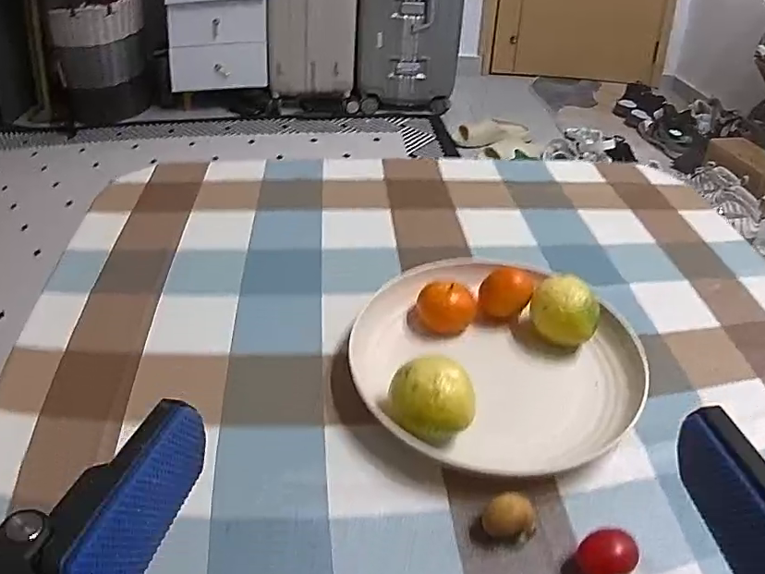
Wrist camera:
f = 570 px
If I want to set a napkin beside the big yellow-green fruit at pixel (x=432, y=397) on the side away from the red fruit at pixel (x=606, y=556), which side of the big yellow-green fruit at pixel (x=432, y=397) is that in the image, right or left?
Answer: left
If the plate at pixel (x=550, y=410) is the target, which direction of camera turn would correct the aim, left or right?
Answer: right
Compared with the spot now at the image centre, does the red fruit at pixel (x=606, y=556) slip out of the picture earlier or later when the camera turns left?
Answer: earlier
